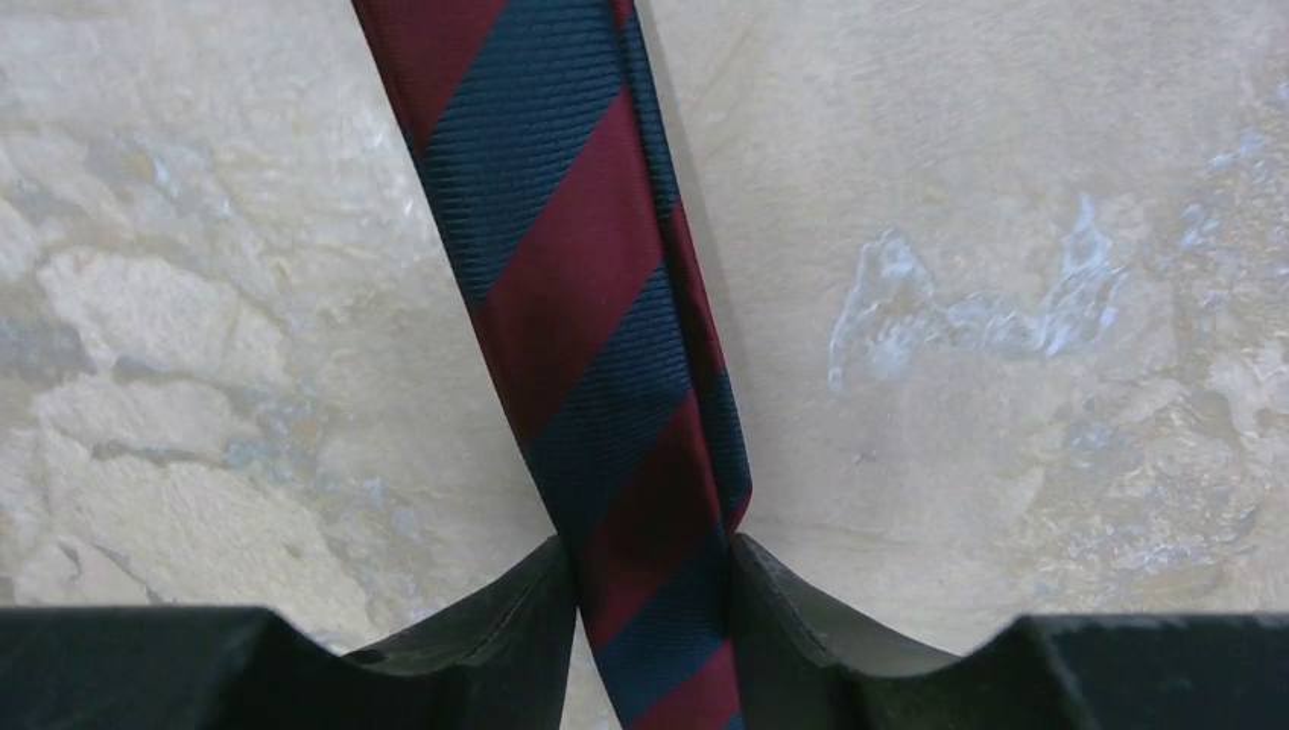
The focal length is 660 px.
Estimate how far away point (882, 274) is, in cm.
12.6
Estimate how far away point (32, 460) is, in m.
0.136
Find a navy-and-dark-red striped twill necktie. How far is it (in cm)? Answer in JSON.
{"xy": [517, 76], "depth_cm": 10.3}
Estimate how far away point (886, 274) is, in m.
0.126
